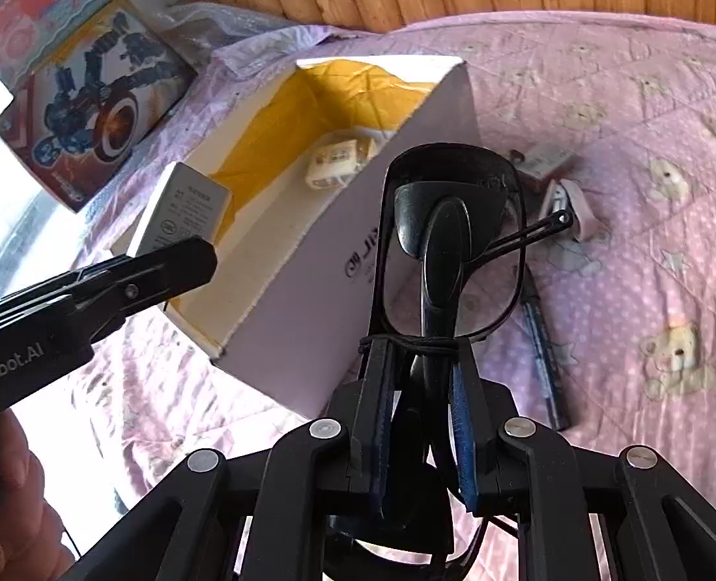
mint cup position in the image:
mint cup not visible
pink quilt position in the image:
(x=715, y=220)
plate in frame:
0
